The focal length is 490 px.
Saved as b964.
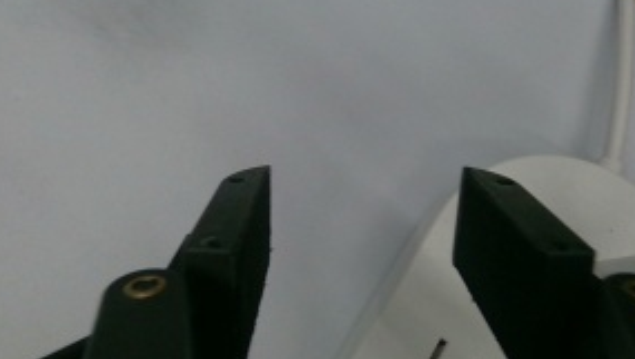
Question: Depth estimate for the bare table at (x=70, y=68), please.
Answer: 0.195m.

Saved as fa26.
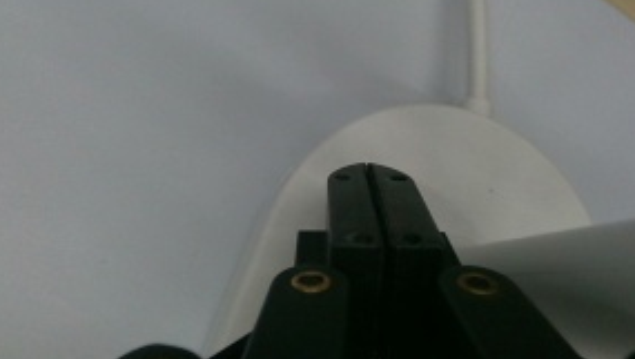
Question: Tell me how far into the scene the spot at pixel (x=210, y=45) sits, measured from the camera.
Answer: 0.151m.

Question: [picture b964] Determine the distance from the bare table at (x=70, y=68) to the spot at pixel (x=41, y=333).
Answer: 0.103m.

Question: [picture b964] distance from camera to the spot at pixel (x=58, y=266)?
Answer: 0.175m.

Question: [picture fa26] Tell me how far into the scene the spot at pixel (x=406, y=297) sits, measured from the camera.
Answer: 0.075m.

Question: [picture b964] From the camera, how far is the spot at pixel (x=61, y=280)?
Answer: 0.174m.

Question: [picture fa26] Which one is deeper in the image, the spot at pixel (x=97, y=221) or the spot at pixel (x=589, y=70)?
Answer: The spot at pixel (x=589, y=70).

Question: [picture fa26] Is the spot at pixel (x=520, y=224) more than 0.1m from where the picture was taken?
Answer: Yep.

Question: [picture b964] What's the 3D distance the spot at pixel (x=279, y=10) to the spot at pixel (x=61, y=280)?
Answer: 0.138m.

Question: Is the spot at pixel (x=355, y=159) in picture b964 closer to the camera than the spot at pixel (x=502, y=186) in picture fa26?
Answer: Nope.

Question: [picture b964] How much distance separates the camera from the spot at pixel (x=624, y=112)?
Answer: 0.202m.

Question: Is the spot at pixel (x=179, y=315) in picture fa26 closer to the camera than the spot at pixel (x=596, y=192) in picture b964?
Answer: Yep.

